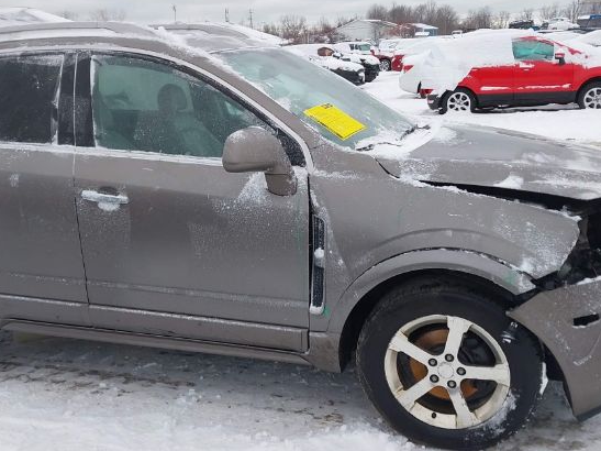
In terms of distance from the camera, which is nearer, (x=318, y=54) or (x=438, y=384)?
(x=438, y=384)

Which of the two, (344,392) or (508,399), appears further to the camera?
(344,392)

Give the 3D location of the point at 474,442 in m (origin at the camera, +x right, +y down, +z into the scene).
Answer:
(0.74, 0.93, 3.04)

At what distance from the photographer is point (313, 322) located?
10.4ft

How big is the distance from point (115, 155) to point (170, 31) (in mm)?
796

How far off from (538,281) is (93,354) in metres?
2.60

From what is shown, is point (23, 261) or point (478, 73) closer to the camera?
point (23, 261)

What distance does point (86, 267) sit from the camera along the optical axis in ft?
11.2

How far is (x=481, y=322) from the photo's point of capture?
2.93 m

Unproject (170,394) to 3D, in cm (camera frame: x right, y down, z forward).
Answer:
(-68, 89, 365)

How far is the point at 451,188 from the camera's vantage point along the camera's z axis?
3004 millimetres

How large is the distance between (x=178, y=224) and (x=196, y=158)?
0.32 meters

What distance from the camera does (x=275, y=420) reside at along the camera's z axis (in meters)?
3.39

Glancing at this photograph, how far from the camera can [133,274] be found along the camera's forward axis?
336 centimetres

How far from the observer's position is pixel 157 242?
328cm

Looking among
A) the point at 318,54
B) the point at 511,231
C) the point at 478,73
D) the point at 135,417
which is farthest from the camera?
the point at 318,54

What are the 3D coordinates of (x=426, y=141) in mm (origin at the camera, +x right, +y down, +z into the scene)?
(631, -421, 3552)

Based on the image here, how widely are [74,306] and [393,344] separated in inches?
64.0

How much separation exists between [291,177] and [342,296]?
0.57 metres

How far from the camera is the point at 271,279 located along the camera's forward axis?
3165 millimetres

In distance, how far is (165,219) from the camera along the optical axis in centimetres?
324

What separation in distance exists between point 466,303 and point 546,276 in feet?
1.09

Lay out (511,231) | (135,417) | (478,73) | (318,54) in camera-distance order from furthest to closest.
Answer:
(318,54) → (478,73) → (135,417) → (511,231)
